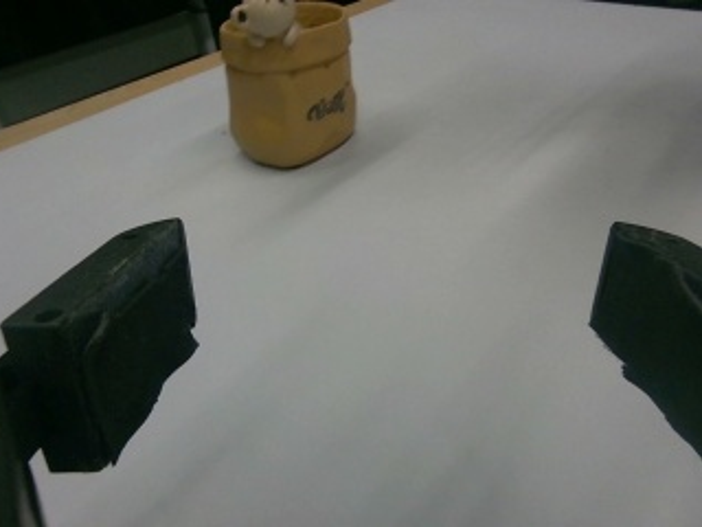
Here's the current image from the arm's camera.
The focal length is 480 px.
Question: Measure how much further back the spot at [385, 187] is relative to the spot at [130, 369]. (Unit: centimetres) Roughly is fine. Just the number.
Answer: 20

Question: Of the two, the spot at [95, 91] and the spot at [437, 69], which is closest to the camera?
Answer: spot at [437, 69]

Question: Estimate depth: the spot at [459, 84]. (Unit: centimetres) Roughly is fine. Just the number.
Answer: 38

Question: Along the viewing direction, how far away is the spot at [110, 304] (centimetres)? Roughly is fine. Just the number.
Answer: 7

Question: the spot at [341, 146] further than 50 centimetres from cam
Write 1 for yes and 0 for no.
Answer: 0

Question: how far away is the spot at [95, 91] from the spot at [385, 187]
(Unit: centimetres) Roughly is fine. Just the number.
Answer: 163

